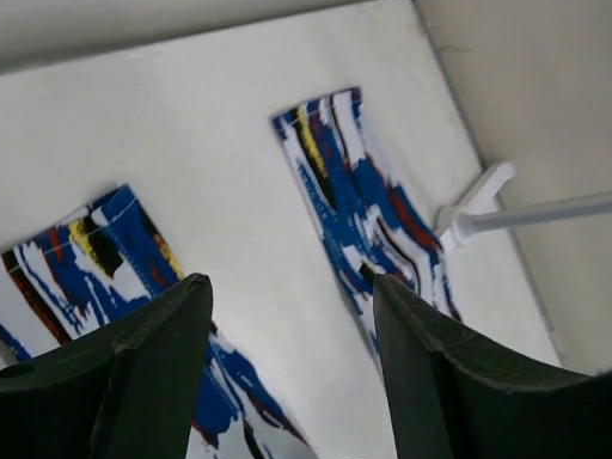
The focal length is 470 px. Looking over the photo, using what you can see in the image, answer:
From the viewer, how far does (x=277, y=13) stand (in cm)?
57.3

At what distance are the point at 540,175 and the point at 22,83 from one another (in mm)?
690

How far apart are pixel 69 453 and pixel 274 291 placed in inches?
16.37

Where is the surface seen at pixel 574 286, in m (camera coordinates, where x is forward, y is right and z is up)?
(0.762, 0.443, -0.094)

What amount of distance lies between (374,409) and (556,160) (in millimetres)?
461

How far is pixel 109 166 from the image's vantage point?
1.310ft

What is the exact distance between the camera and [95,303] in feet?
1.22

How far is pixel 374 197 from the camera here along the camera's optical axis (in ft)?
1.92

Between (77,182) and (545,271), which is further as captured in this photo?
(545,271)

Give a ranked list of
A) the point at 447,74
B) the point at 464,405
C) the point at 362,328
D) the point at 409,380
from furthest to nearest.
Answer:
the point at 447,74
the point at 362,328
the point at 409,380
the point at 464,405

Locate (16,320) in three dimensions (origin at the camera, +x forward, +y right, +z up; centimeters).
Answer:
(33.9, -21.1, -6.7)

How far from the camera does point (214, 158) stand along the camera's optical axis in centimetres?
46.1

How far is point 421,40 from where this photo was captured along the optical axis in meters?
0.71

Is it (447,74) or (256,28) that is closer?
(256,28)

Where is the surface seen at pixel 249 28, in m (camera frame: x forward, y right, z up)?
(0.515, -0.063, 0.222)

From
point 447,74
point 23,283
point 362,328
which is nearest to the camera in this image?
point 23,283

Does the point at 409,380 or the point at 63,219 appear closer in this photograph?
the point at 409,380

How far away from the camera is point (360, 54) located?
0.62m

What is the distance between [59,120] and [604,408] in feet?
1.39

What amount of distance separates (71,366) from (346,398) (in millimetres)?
468

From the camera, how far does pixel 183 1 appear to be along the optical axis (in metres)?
0.43

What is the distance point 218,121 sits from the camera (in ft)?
1.55

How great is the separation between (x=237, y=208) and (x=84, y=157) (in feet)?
0.48
